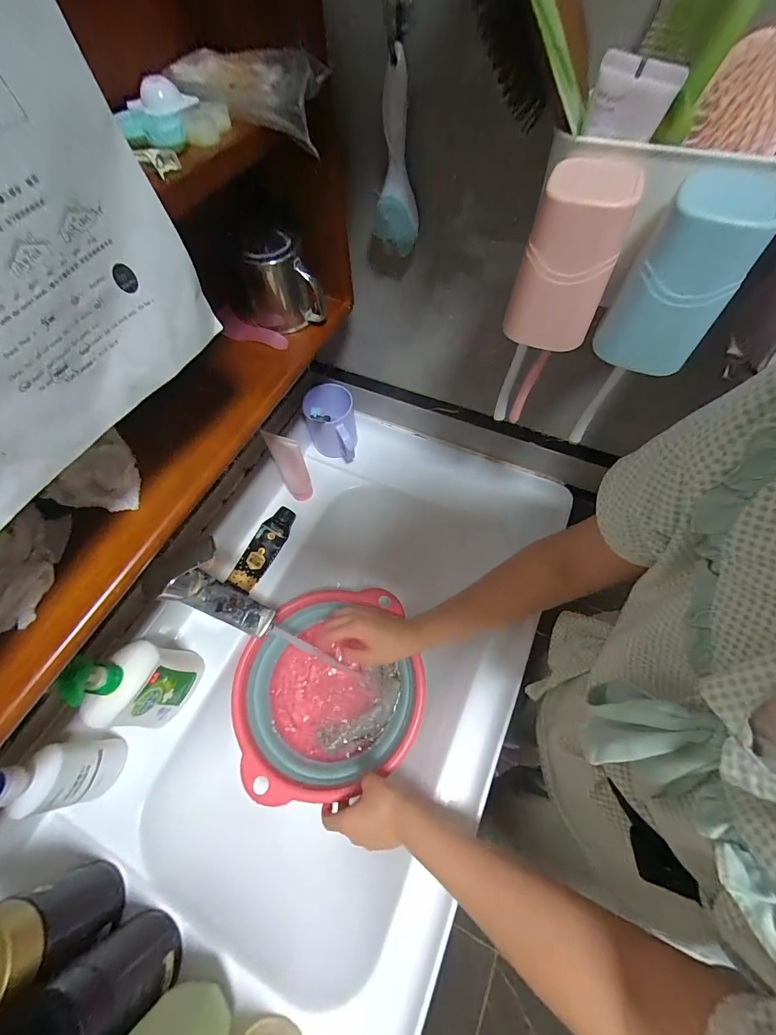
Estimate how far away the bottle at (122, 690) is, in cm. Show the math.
Edges: (56, 686), (200, 679)
True size parallel to the image plane: about 16.9 cm
Size in pixels = sqrt((200 - 56)^2 + (686 - 679)^2) = 144 px
Focal length: about 370 px
Depth = focal length * true size / size in pixels = 370 * 16.9 / 144 = 43.4 cm
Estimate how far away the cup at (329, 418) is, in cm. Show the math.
Edges: (335, 383), (346, 463)
True size parallel to the image plane: about 14.0 cm
Size in pixels = sqrt((346 - 335)^2 + (463 - 383)^2) = 81 px
Depth = focal length * true size / size in pixels = 370 * 14.0 / 81 = 64.0 cm
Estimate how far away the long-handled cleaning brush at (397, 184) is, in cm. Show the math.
Edges: (397, 42), (397, 254)
True size parallel to the image plane: about 20.0 cm
Size in pixels = 254 - 42 = 212 px
Depth = focal length * true size / size in pixels = 370 * 20.0 / 212 = 34.9 cm
